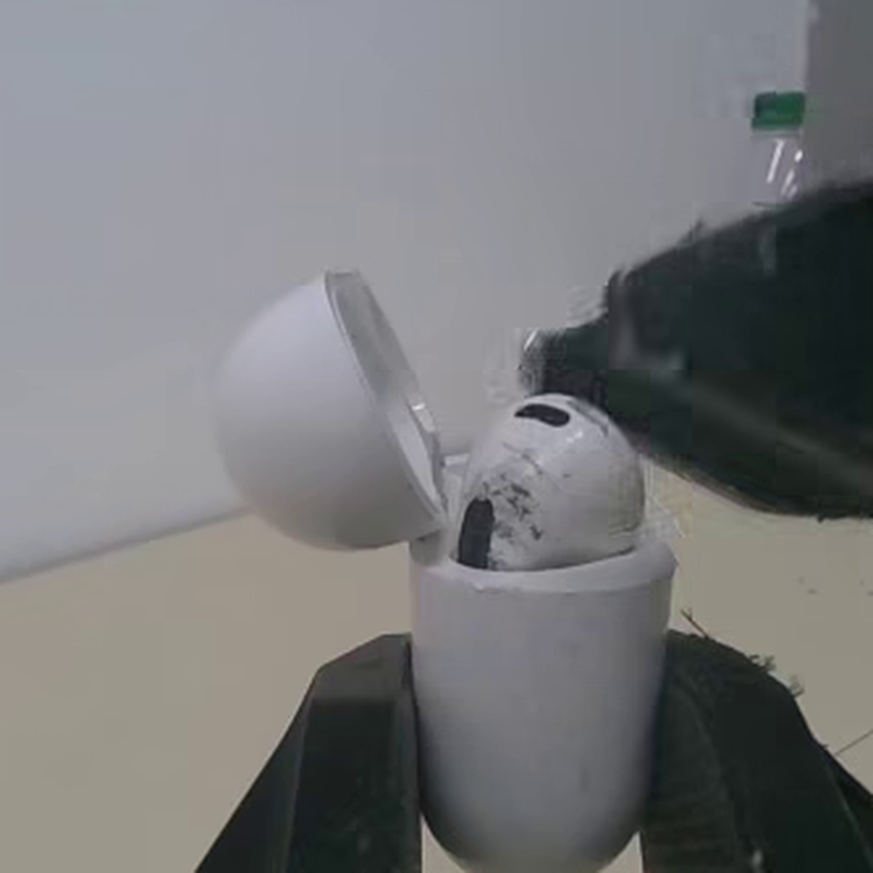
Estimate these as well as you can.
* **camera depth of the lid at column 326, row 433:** 7.2cm.
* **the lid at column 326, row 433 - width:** 1.5cm.
